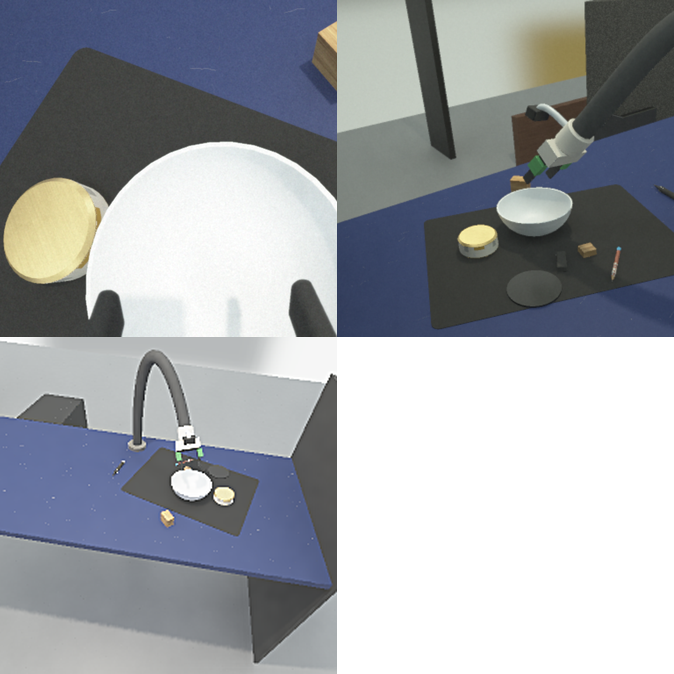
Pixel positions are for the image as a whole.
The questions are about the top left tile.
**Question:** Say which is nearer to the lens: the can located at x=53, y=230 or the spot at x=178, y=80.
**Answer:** The can located at x=53, y=230.

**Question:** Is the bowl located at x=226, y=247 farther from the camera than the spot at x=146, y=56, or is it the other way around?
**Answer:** The spot at x=146, y=56.

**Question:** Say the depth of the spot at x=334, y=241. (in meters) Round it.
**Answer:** Approximately 0.18 m.

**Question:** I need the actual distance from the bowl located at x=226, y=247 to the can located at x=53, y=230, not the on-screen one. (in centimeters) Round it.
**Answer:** Approximately 14 cm.

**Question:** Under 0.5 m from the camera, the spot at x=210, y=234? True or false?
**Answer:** True.

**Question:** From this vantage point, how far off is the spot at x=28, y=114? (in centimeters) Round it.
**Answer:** Approximately 35 cm.

